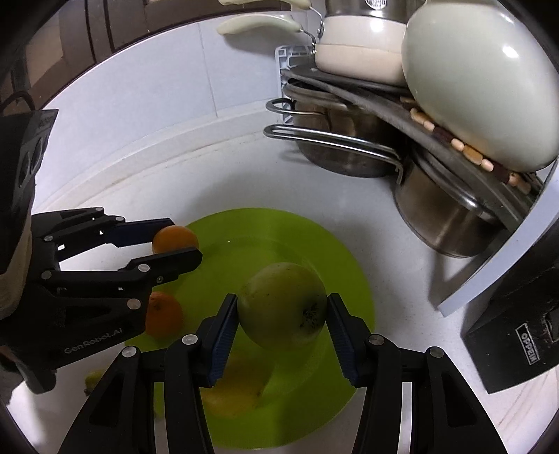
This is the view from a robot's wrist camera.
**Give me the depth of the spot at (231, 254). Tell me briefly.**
Roughly 0.207 m.

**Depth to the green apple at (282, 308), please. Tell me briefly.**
Roughly 0.094 m from the viewpoint.

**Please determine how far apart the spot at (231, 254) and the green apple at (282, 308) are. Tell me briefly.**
Close to 0.125 m.

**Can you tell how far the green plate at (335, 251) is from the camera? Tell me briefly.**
Roughly 0.186 m from the viewpoint.

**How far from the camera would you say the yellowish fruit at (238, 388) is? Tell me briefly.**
Roughly 0.101 m.

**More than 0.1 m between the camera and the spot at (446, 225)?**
Yep

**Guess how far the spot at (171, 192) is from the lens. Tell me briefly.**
That's 0.289 m.

